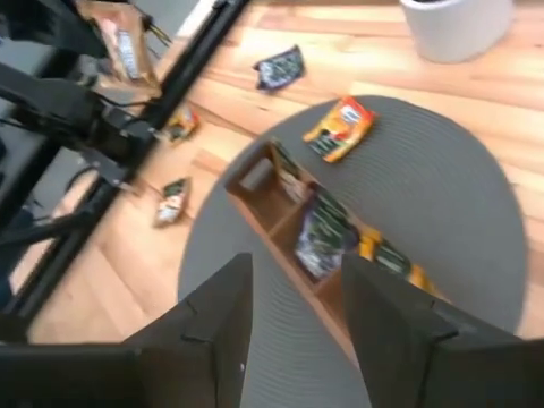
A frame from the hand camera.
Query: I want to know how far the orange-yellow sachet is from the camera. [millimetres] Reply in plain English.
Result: 419 mm, roughly.
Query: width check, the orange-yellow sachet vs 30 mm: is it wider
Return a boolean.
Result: True
